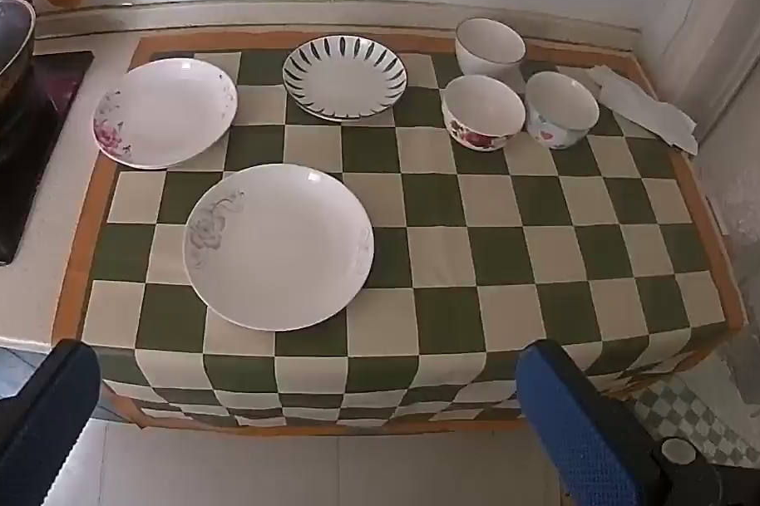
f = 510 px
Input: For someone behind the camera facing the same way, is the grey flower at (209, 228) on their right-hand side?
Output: No.
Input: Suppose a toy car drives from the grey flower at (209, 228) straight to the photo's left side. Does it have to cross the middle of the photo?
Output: No.
